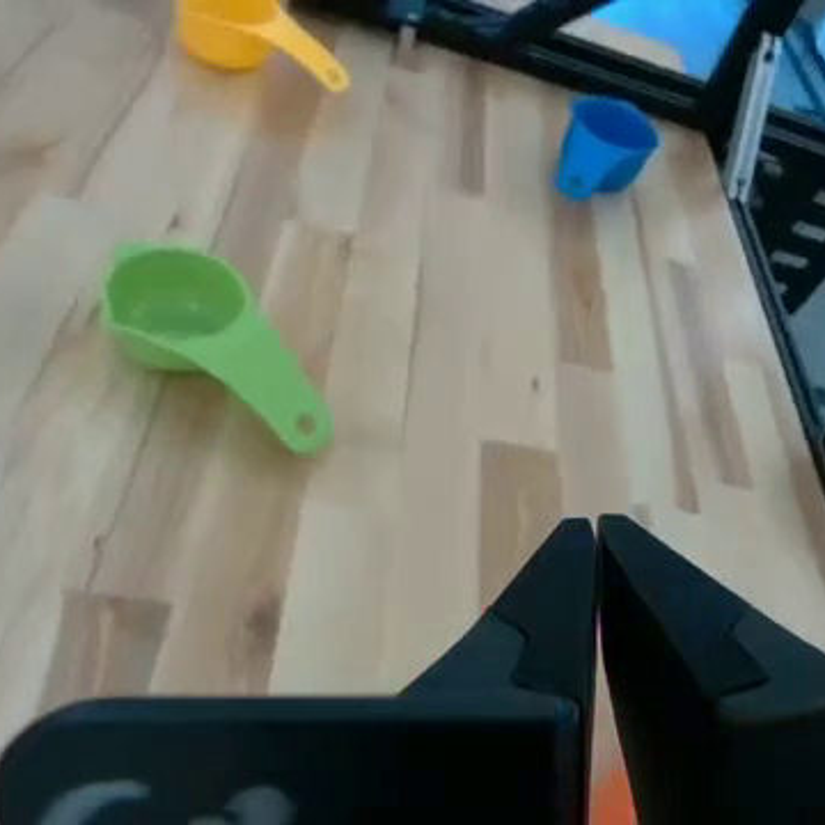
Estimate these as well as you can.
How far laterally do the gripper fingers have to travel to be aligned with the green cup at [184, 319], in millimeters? Left: 191 millimeters
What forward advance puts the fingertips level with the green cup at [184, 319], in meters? Approximately 0.288 meters
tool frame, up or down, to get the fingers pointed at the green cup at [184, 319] Down
